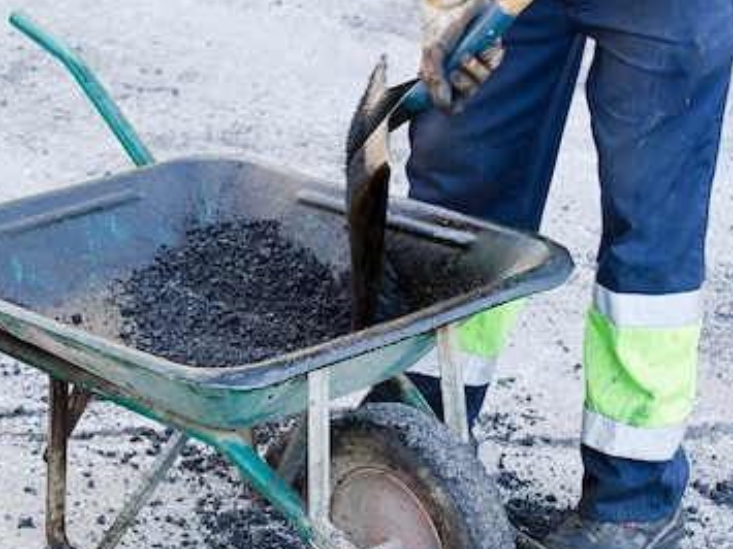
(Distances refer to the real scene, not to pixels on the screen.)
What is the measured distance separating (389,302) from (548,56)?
1.92ft

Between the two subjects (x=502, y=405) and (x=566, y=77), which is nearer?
(x=566, y=77)

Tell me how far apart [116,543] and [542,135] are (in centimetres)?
123

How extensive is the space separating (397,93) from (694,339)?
84cm

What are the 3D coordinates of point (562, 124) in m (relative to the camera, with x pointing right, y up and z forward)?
(0.42, 0.32, 3.55)

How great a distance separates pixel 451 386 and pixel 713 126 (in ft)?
2.64

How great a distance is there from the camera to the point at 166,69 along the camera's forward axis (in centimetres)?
584

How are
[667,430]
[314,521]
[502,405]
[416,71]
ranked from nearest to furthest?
[314,521] → [667,430] → [502,405] → [416,71]

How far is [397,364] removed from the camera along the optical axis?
304 centimetres

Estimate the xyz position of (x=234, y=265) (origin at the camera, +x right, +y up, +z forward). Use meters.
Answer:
(-0.28, 0.02, 3.44)

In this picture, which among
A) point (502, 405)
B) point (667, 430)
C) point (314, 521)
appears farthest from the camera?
point (502, 405)

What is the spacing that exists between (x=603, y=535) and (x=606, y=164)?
775 mm

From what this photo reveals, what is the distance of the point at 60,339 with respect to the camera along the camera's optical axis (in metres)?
2.81

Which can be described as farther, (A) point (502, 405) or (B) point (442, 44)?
(A) point (502, 405)

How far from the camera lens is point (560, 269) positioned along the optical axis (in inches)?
117

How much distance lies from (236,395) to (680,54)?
1154 millimetres

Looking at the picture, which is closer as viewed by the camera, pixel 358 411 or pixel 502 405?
pixel 358 411

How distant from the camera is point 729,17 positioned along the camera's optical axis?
3274 mm

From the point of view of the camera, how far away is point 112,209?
11.4 feet

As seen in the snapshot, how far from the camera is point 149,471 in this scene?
3.33 m

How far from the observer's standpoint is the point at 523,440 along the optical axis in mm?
4032

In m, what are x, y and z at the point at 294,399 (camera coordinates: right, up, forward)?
(-0.12, -0.22, 2.84)

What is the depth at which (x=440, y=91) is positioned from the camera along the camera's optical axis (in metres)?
2.93
